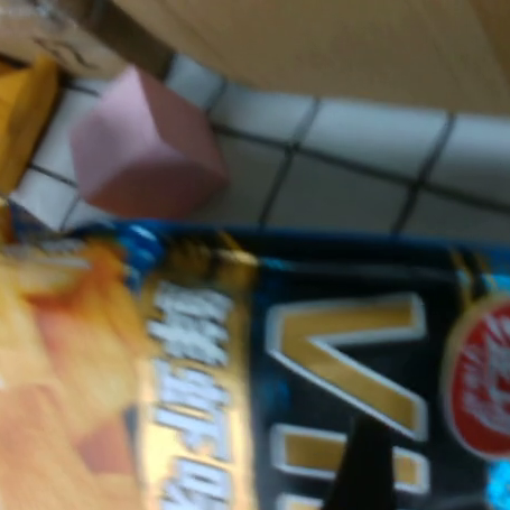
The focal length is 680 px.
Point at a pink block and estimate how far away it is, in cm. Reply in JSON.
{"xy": [147, 147], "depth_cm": 21.0}
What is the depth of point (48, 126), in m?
0.304
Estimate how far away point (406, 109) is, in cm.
20.7
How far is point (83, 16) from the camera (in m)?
0.239
